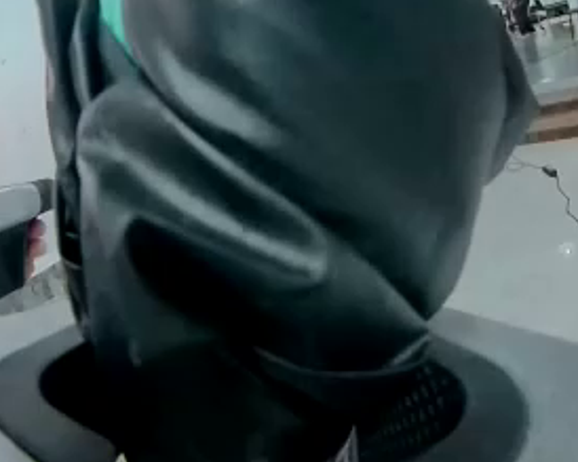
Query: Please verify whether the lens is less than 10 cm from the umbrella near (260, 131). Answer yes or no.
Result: yes
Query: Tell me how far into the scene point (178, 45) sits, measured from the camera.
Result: approximately 5.5 cm
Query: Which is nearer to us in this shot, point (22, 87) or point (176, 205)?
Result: point (176, 205)
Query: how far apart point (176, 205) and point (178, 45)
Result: approximately 3.3 cm
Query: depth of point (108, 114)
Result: approximately 5.7 cm
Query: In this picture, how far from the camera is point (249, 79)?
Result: approximately 5.6 cm
